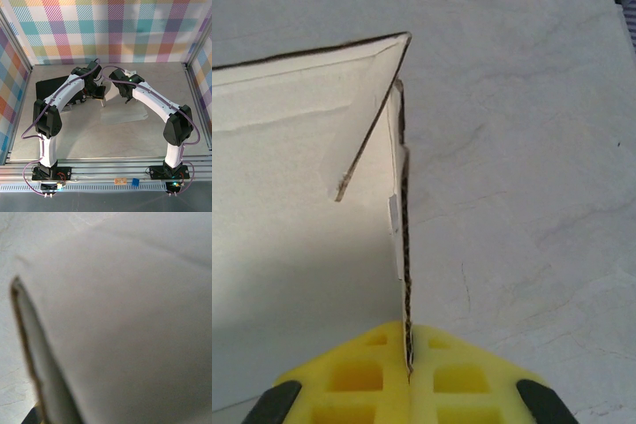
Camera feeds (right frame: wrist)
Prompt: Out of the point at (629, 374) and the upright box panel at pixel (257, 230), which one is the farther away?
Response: The point at (629, 374) is the farther one.

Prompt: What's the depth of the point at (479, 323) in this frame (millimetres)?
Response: 302 millimetres from the camera.

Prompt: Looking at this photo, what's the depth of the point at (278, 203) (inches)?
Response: Close to 9.9 inches.

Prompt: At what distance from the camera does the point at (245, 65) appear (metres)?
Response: The point at (245, 65) sits about 0.274 metres away.

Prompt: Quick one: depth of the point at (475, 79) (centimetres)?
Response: Close to 35.9 centimetres.

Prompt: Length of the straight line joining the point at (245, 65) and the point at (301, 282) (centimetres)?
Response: roughly 18.3 centimetres

